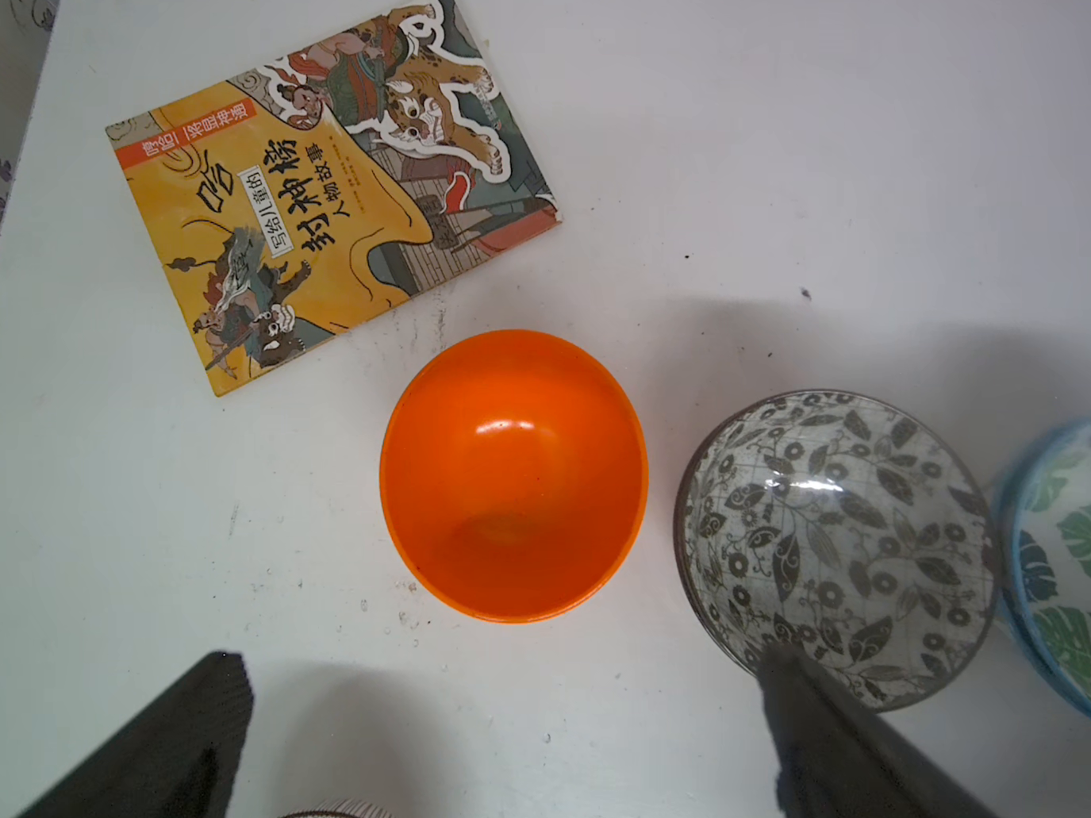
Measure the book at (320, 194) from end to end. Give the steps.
Physical size ≈ 22.9 cm
Endpoints: (161, 262), (511, 114)
Apparent size = √((511 − 161)² + (262 − 114)²) = 380 px
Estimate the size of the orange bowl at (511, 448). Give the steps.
Physical size ≈ 11.2 cm
Endpoints: (379, 476), (647, 476)
Apparent size = 647 − 379 = 268 px
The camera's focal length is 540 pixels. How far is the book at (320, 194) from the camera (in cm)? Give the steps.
Depth = focal length × physical size / apparent size = 540 × 22.9 / 380 = 32.5 cm
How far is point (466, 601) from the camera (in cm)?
21.6
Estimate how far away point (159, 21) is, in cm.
37.8
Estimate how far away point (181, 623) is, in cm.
29.1
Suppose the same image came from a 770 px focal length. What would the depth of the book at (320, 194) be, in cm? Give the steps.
Depth = focal length × physical size / apparent size = 770 × 22.9 / 380 = 46.4 cm
